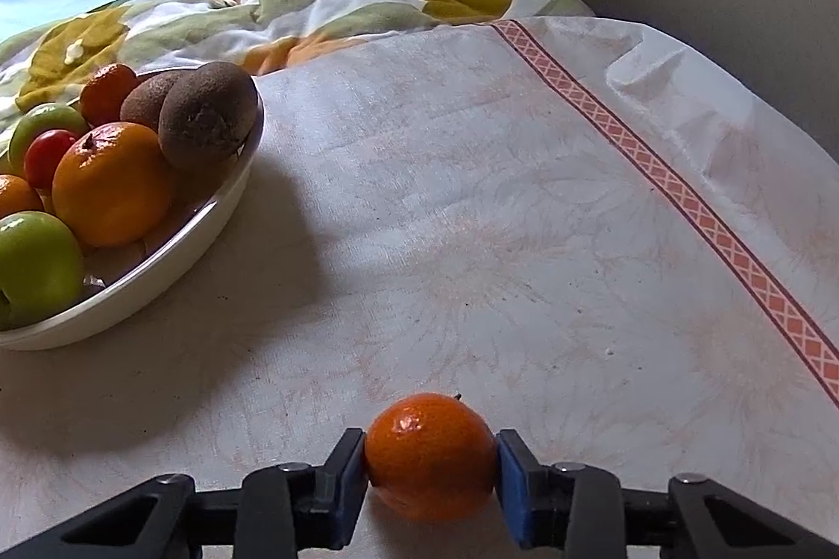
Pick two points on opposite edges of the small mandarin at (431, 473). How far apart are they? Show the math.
Physical span ≈ 3.2 cm
Endpoints: (426, 393), (435, 522)
Apparent span = √((435 - 426)² + (522 - 393)²) = 129 px
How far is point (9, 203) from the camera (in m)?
0.207
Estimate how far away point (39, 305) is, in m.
0.182
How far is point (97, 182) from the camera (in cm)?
20.2
